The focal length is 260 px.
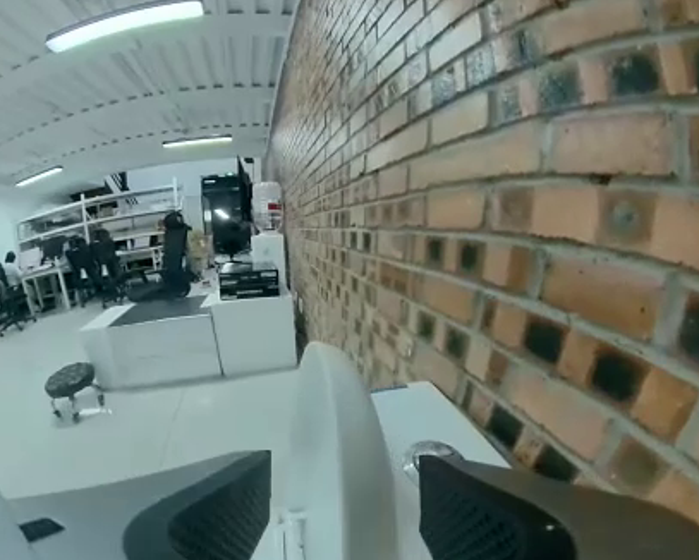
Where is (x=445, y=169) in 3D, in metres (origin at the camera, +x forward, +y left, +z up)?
(0.351, -0.134, 0.159)

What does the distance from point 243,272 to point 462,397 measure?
1.43 meters

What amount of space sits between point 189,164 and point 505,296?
5.86 m

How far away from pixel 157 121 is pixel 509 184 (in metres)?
5.04

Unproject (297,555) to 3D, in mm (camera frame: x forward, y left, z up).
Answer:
(264, 81, -430)

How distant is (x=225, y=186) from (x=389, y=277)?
5383 millimetres

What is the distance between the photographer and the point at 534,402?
0.22 metres

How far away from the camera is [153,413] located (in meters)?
1.08

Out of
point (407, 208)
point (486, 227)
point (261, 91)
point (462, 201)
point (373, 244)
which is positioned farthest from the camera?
point (261, 91)

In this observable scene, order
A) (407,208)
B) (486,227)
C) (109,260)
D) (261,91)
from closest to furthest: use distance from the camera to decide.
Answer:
(486,227)
(407,208)
(109,260)
(261,91)

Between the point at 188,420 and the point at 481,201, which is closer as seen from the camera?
the point at 481,201

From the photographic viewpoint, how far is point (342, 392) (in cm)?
13.9

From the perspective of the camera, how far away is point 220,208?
16.156 feet

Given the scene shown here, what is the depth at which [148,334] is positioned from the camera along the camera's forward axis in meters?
1.27

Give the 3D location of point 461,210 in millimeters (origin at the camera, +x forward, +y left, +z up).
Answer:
(329, -145, 94)

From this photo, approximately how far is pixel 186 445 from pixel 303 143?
1.60m

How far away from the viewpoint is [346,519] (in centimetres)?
7.9

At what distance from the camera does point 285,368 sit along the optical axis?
5.342ft

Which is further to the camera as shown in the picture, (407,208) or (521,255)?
(407,208)

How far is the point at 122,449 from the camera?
79.9 centimetres

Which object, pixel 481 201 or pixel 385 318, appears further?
pixel 385 318

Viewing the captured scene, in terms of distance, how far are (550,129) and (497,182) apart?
3.21 inches

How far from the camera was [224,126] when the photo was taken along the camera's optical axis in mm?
4090
